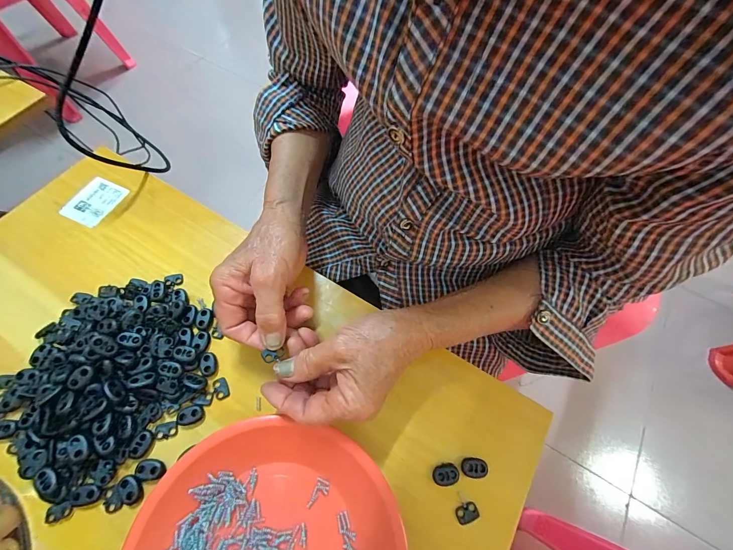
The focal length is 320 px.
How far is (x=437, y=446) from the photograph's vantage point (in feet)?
0.920

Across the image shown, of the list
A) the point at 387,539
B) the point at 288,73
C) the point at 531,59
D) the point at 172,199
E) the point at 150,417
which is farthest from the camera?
the point at 172,199

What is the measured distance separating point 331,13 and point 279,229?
154mm

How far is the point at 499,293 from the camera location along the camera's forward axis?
28.8 centimetres

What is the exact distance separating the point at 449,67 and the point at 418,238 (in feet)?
0.500

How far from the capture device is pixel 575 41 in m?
0.143

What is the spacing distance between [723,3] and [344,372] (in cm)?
26.1

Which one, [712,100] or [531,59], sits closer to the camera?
[712,100]

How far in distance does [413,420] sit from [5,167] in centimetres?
128.8

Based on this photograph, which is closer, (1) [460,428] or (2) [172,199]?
(1) [460,428]

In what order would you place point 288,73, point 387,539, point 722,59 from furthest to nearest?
point 288,73 > point 387,539 > point 722,59

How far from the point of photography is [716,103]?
0.124m

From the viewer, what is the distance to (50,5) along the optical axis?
1.091 meters

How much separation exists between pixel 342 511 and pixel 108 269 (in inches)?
12.97

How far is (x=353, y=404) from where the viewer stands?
0.230 m

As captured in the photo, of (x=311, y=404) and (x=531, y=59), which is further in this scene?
(x=311, y=404)

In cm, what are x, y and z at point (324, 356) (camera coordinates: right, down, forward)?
(-3.2, 6.2, 24.5)

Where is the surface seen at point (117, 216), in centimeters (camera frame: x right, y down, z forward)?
(-28.4, -6.7, 36.7)

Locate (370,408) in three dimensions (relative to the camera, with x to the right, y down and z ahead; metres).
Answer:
(0.003, 0.096, 0.231)

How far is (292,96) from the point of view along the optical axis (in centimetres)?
34.9

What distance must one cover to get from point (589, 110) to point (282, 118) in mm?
291

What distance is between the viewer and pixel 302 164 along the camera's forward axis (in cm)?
33.3

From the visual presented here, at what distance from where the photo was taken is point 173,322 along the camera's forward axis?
1.004 ft
